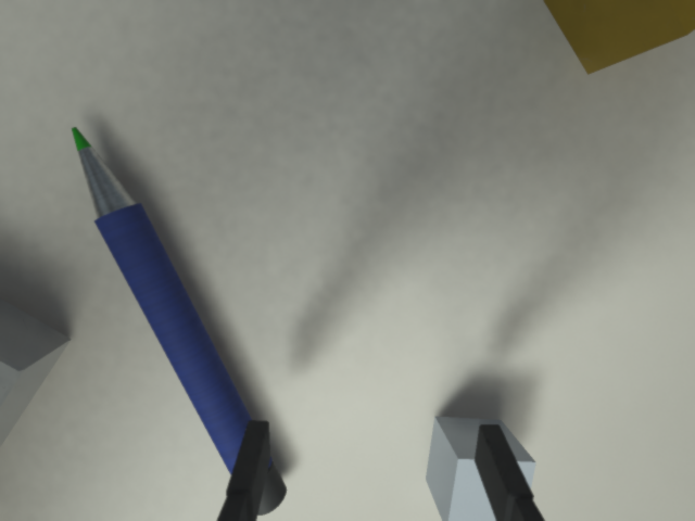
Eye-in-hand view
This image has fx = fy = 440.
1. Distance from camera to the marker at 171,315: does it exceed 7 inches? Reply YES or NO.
NO
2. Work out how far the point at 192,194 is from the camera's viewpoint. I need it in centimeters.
14 centimeters
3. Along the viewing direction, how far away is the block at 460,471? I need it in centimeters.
14 centimeters
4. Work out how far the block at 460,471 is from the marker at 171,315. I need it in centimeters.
10 centimeters
